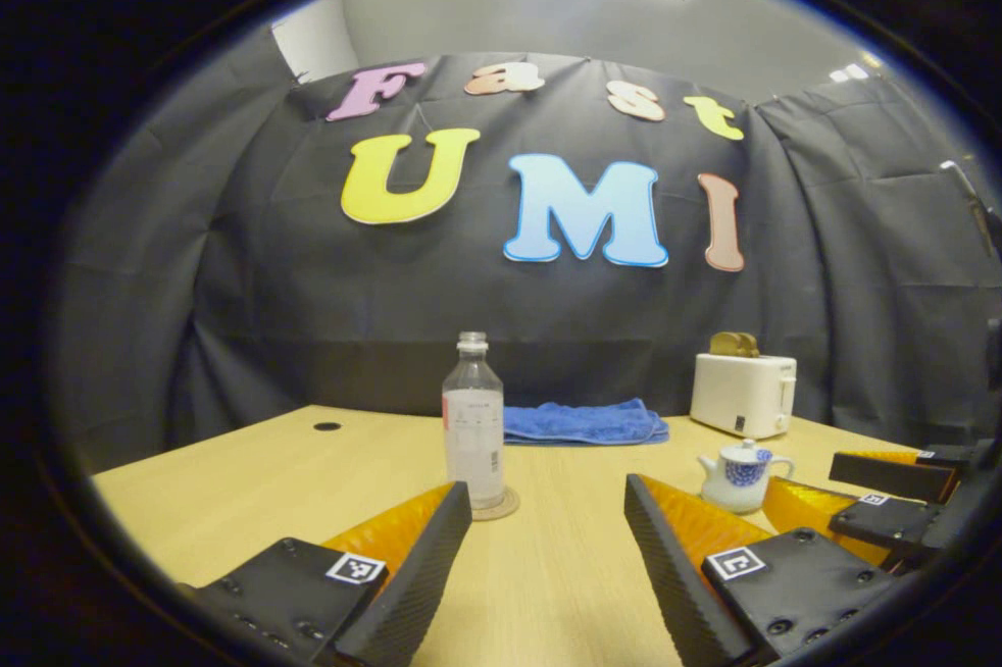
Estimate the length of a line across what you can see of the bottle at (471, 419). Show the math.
Actual size ≈ 5.9 cm
Opposite edges: (444, 420), (502, 419)
Apparent size = √((502 − 444)² + (420 − 419)²) = 58 px
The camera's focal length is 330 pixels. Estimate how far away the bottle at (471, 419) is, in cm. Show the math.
Distance from the camera = focal length × actual size ÷ apparent size = 330 × 5.9 ÷ 58 = 33.6 cm
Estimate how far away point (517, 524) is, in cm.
28.9
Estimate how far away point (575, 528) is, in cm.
28.0
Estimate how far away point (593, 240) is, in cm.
69.5
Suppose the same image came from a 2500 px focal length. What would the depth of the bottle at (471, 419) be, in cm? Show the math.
Distance from the camera = focal length × actual size ÷ apparent size = 2500 × 5.9 ÷ 58 = 254.3 cm
